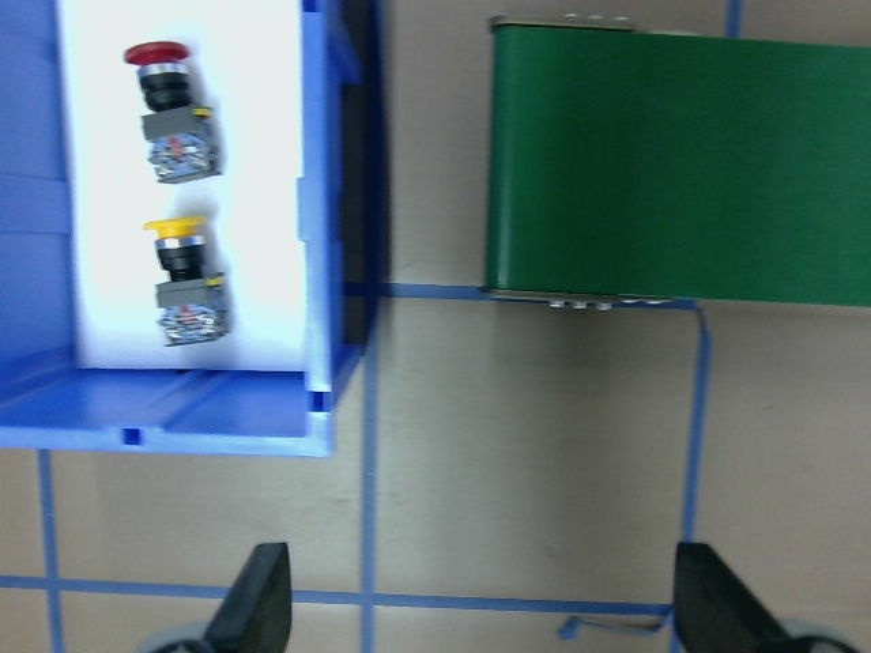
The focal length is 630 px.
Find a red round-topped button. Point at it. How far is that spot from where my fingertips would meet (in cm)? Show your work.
Where the fingertips would meet: at (488, 555), depth ≈ 16.0 cm
Red round-topped button: at (158, 51), depth ≈ 36.9 cm
Ahead = object depth - fingertip depth = 36.9 - 16.0 = 20.9 cm
Right of the fingertips ≈ -17.7 cm
Down from the fingertips ≈ -22.1 cm
Straight-line distance = sqrt(ahead^2 + right^2 + down^2) = sqrt(20.9^2 + (-17.7)^2 + (-22.1)^2) = 35.2 cm
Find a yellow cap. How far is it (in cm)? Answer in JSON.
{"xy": [177, 227], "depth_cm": 38.5}
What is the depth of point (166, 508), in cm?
46.6
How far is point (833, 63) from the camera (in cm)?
35.7
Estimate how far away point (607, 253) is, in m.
0.37
